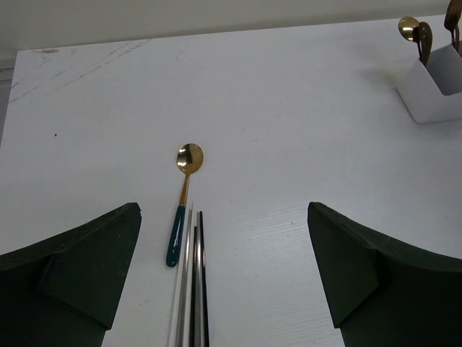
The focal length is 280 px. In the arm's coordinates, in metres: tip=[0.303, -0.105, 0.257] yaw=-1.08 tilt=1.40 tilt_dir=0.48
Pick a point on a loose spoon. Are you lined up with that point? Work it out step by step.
Loose spoon: at (184, 195)
Going straight down, the gripper lands at: (217, 283)
Gap right in the image ≈ -0.052 m
Gap up in the image ≈ 0.121 m
Image right, in the arm's axes = (cos(yaw), sin(yaw)) = (cos(-1.08), sin(-1.08)) = (0.471, -0.882)
Image up, in the arm's axes = (-sin(yaw), cos(yaw)) = (0.882, 0.471)
Move = gap right × image right + gap up × image up = -0.052 × (0.471, -0.882) + 0.121 × (0.882, 0.471) = (0.082, 0.103) m
New position = tip + move = (0.303, -0.105) + (0.082, 0.103) = (0.385, -0.002) m
Length of the move = √(0.082² + 0.103²) = 0.132 m
Lined up (within 0.02 m)? 0.132 ≥ 0.02, so no
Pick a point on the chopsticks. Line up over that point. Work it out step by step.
Chopsticks: at (196, 289)
Going straight down, the gripper lands at: (217, 283)
Gap right in the image ≈ -0.028 m
Gap up in the image ≈ -0.008 m
Image right, in the arm's axes = (cos(yaw), sin(yaw)) = (cos(-1.08), sin(-1.08)) = (0.471, -0.882)
Image up, in the arm's axes = (-sin(yaw), cos(yaw)) = (0.882, 0.471)
Move = gap right × image right + gap up × image up = -0.028 × (0.471, -0.882) + (-0.008) × (0.882, 0.471) = (-0.020, 0.021) m
New position = tip + move = (0.303, -0.105) + (-0.020, 0.021) = (0.283, -0.084) m
Length of the move = √((-0.020)² + 0.021²) = 0.029 m
Already lined up (within 0.02 m)? 0.029 ≥ 0.02, so no
